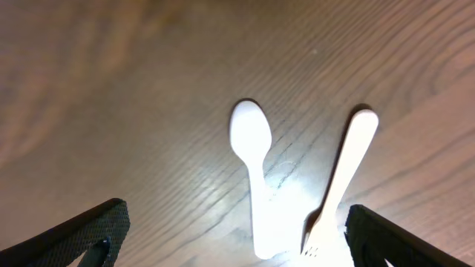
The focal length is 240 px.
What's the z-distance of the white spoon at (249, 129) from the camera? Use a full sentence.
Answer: In this image, the depth of the white spoon at (249, 129) is roughly 20.2cm.
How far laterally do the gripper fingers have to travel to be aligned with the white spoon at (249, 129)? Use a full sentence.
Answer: The lateral move that lines the hand up with the white spoon at (249, 129) is 1.1cm right.
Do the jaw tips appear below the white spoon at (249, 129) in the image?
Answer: Yes.
